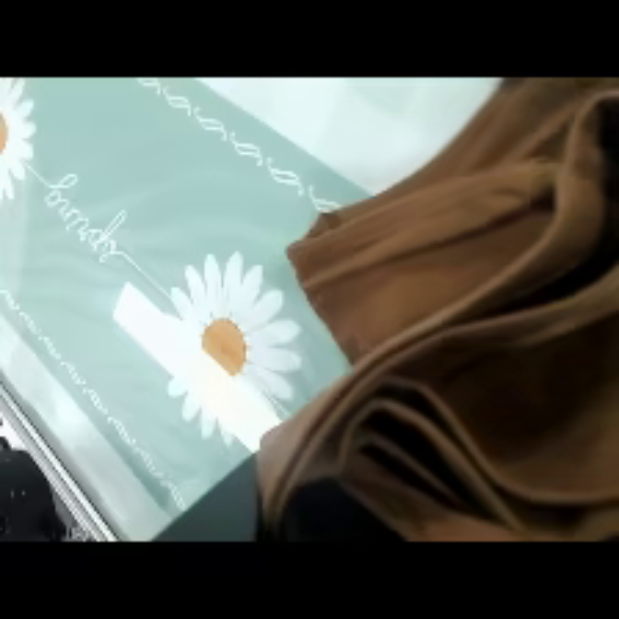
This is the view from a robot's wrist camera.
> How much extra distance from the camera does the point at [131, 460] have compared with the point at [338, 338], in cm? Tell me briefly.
Approximately 13.8 centimetres.
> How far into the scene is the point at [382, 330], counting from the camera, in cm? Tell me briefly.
33.0 centimetres.
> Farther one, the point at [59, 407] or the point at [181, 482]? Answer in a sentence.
The point at [59, 407] is farther.
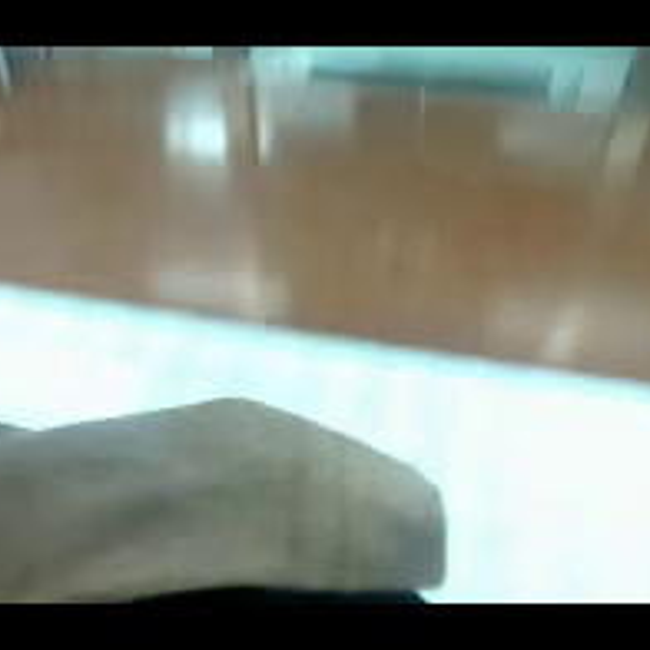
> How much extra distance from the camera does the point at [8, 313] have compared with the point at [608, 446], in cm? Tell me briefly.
Approximately 17.3 centimetres.
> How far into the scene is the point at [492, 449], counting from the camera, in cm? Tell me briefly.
79.3 centimetres.
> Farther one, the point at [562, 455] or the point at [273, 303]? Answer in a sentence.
The point at [273, 303] is farther.
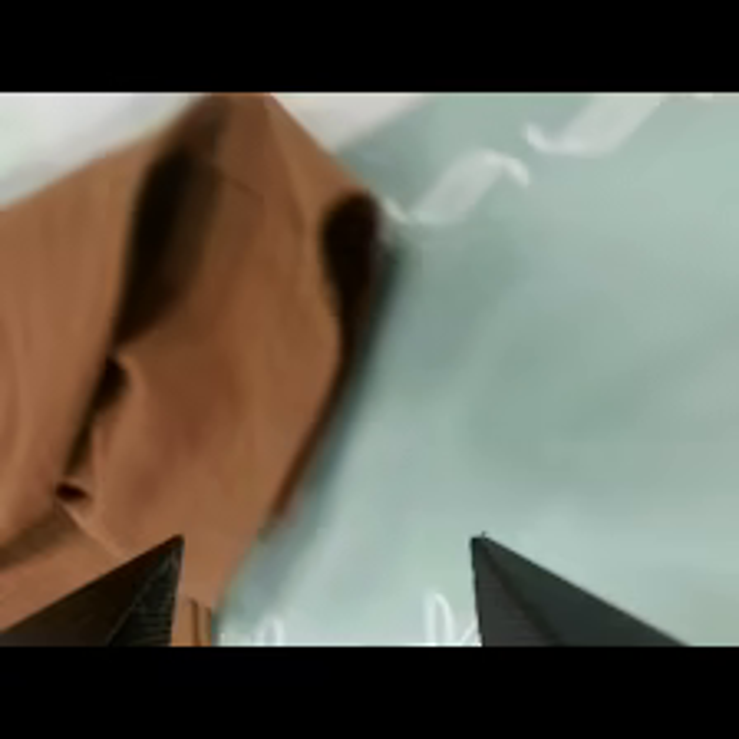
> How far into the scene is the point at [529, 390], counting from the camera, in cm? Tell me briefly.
18.1 centimetres.
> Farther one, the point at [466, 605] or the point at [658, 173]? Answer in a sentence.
The point at [466, 605] is farther.
